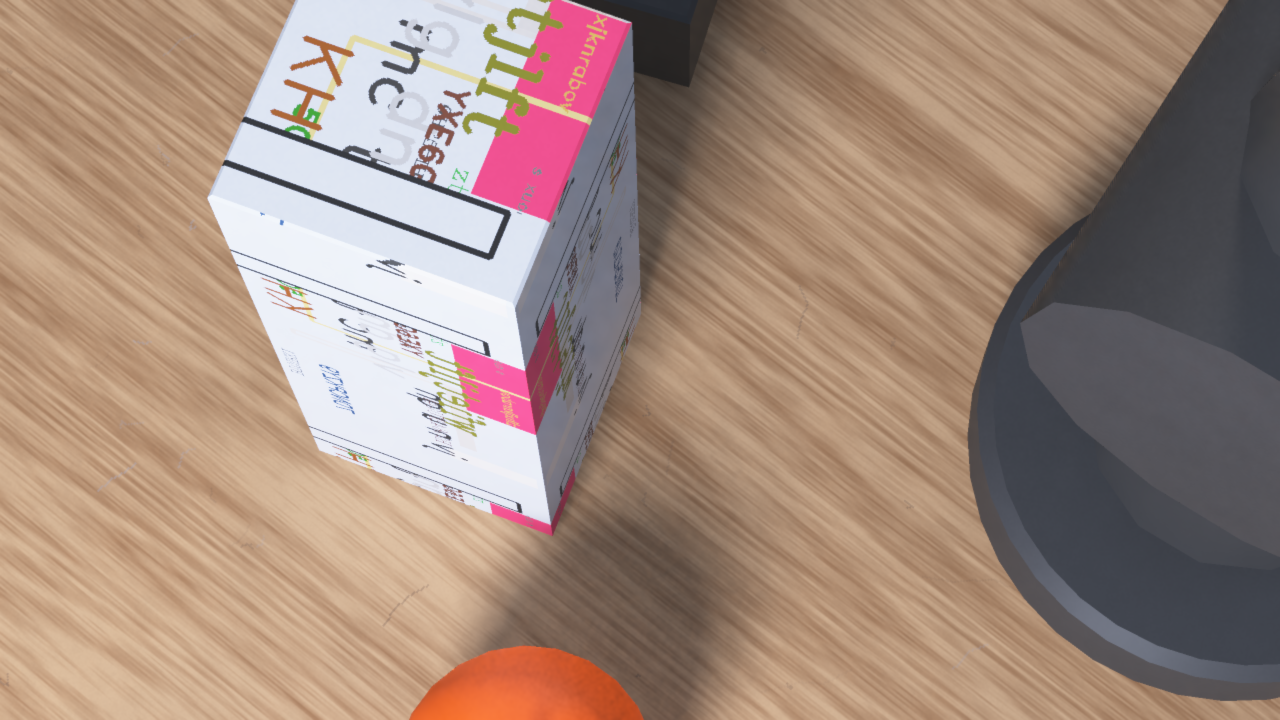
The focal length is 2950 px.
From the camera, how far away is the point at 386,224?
0.624 meters

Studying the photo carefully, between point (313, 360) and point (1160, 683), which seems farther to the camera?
point (1160, 683)

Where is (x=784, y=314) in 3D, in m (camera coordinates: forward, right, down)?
(0.839, 0.041, -0.013)

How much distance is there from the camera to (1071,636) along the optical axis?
80.0 cm

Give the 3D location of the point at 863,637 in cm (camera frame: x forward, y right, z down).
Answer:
(81.2, 6.2, 7.6)

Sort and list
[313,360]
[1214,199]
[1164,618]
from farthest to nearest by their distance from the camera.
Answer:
[1164,618]
[313,360]
[1214,199]

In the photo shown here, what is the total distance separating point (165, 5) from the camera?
34.16 inches

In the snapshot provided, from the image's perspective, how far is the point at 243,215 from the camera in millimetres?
630

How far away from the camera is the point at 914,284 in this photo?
84.1 centimetres

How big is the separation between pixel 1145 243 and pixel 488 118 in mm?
141

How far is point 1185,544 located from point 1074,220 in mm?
115

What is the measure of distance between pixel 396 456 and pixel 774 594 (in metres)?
0.112

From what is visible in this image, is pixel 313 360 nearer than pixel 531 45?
No

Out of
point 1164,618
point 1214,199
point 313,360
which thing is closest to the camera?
point 1214,199

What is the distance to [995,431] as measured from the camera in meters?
0.792

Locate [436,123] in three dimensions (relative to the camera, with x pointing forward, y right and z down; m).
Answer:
(0.631, -0.044, -0.051)

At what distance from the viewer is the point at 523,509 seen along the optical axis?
31.55 inches

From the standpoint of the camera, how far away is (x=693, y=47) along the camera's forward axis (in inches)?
32.98

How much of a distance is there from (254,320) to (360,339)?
0.504ft

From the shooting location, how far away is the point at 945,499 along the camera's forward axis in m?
0.823

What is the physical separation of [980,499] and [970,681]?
0.050m

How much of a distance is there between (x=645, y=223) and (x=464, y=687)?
0.528 ft
